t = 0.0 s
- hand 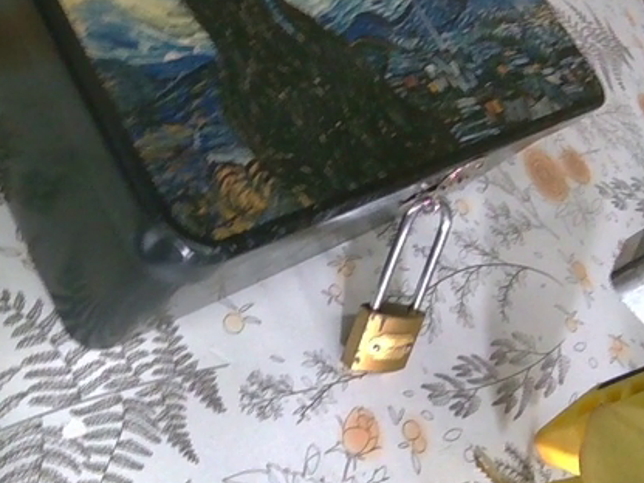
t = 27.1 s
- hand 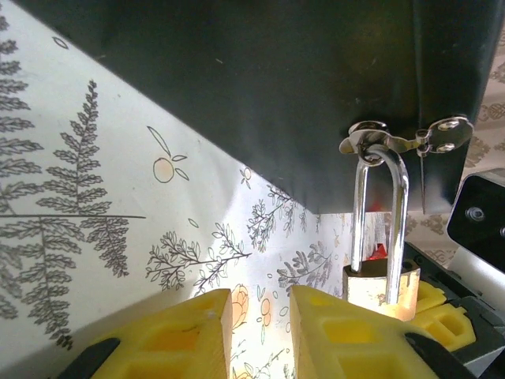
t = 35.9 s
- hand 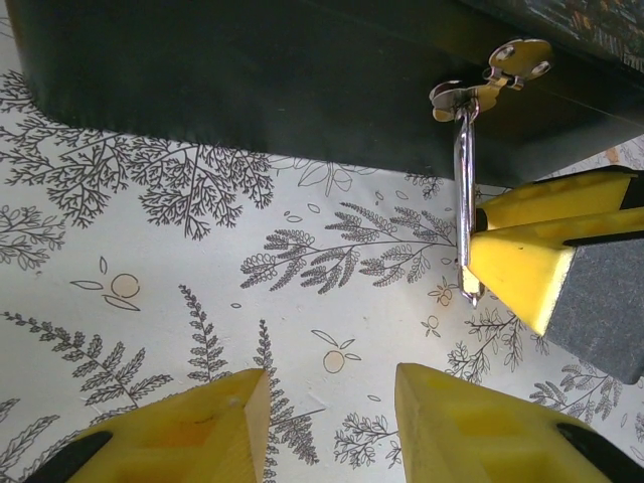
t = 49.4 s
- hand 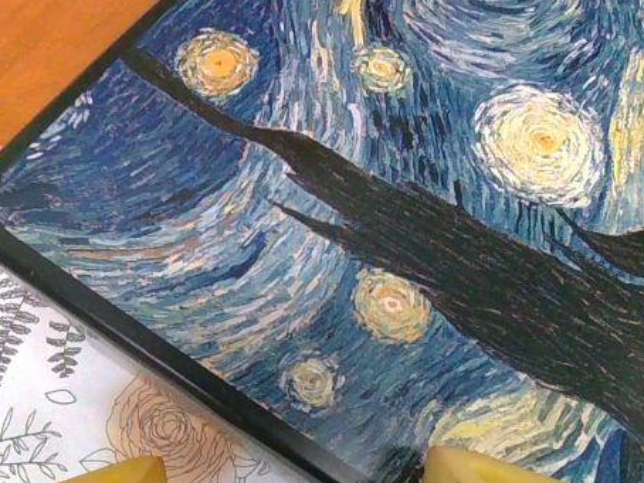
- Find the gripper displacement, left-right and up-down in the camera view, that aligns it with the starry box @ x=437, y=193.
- 0.030 m right; 0.038 m up.
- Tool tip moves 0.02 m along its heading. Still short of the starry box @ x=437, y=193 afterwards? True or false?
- True.
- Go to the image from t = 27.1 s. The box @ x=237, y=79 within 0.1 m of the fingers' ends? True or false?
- True.
